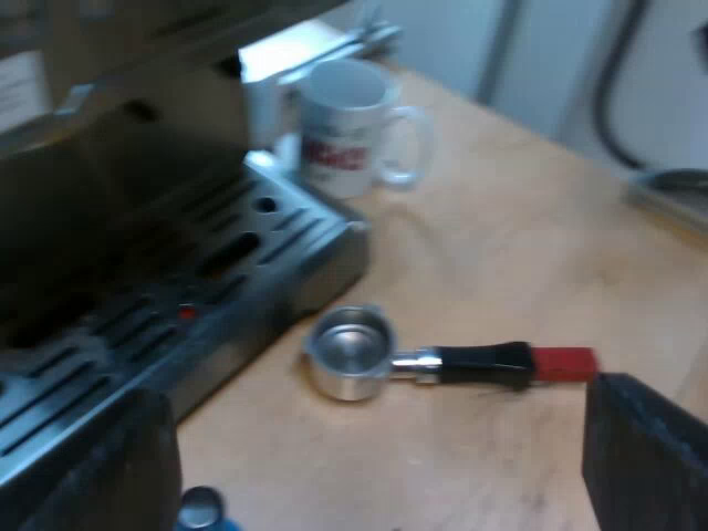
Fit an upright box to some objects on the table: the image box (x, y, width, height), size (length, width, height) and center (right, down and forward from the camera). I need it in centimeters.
- metal portafilter: [304, 305, 294, 95], [20.4, 5.8, 4.2], [6.9, 7.2, 46.2] cm

